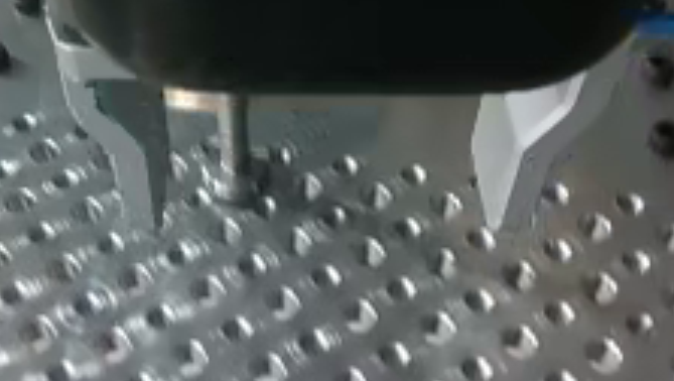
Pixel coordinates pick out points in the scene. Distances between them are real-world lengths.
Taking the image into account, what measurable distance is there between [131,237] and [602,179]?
13.6cm

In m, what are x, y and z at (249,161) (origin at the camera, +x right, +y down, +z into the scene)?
(-0.025, -0.008, 0.261)

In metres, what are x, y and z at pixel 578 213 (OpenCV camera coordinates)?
(0.067, 0.006, 0.266)

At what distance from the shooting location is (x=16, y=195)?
0.261 metres

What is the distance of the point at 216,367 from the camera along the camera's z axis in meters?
0.230

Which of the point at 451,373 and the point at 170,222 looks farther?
the point at 170,222

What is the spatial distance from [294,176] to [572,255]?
0.080 metres

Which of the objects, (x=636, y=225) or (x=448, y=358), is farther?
(x=636, y=225)

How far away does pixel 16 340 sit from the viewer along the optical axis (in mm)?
232

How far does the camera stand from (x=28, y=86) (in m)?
0.289

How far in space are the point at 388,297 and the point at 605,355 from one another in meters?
0.055

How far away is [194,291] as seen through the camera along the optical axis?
0.243 m

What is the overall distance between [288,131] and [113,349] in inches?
3.45

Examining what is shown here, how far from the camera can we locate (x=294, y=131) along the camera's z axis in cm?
28.2

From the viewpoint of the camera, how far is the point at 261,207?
262 mm

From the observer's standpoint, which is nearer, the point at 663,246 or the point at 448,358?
the point at 448,358

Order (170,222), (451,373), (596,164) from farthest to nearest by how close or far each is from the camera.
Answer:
1. (596,164)
2. (170,222)
3. (451,373)

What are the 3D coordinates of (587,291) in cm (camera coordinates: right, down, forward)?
(6.5, 2.6, 24.9)

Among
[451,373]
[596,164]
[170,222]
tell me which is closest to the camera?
[451,373]

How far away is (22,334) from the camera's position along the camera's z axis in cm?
23.3

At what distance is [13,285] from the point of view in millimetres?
242

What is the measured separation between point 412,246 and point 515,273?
1.09 inches

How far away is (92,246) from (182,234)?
0.083ft
